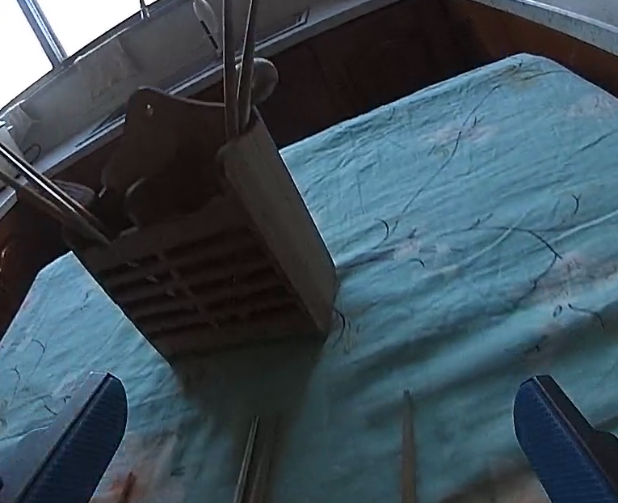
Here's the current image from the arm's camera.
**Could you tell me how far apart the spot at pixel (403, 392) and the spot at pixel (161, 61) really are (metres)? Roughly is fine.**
1.79 m

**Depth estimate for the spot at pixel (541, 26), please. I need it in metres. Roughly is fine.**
0.57 m

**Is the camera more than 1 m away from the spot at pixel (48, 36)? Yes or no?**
yes

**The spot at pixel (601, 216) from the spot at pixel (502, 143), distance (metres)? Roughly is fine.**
0.15 m

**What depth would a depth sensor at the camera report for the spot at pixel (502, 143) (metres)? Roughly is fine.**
0.41 m

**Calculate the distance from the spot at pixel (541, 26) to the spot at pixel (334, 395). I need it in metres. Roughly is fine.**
0.57 m

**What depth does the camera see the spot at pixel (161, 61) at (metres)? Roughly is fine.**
1.74 m

